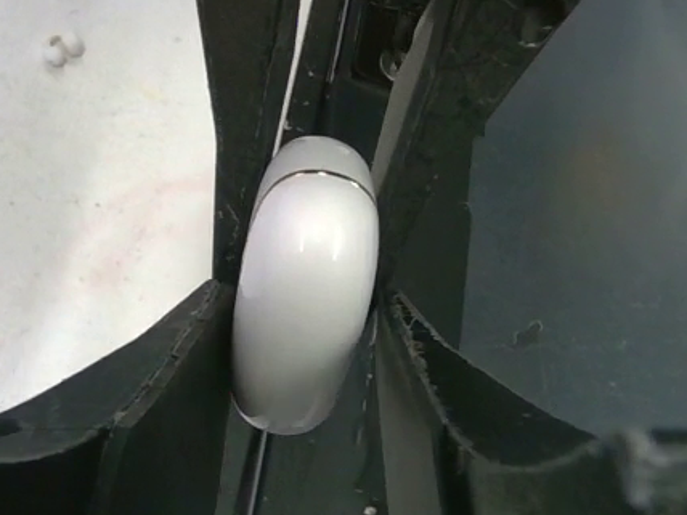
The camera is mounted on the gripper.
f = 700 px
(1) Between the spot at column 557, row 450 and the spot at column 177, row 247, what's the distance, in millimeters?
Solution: 430 mm
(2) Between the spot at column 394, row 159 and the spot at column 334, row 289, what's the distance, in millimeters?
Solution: 31 mm
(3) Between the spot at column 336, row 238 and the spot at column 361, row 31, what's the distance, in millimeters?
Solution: 490 mm
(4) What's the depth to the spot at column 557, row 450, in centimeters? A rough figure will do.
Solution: 7 cm
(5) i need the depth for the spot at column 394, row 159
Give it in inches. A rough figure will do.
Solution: 5 in
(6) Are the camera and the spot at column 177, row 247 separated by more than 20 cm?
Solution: yes
